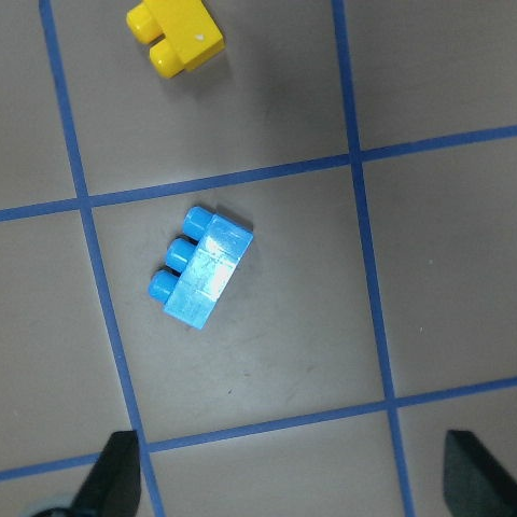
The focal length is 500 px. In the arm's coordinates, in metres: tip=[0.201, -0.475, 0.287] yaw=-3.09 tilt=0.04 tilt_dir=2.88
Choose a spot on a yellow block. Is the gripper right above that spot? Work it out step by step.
Yellow block: at (194, 40)
Where the gripper would land: (261, 284)
Error right in the picture ~ -0.049 m
Error up in the picture ~ 0.200 m
Picture right, in the arm's axes = (cos(yaw), sin(yaw)) = (cos(-3.09), sin(-3.09)) = (-0.999, -0.052)
Picture up, in the arm's axes = (-sin(yaw), cos(yaw)) = (0.052, -0.999)
Move = error right * picture right + error up * picture up = -0.049 * (-0.999, -0.052) + 0.200 * (0.052, -0.999) = (0.059, -0.197) m
Target = tip + move = (0.201, -0.475) + (0.059, -0.197) = (0.260, -0.672) m
Length of the move = sqrt(0.059**2 + (-0.197)**2) = 0.206 m
Lined up (within 0.02 m)? 0.206 >= 0.02, so no
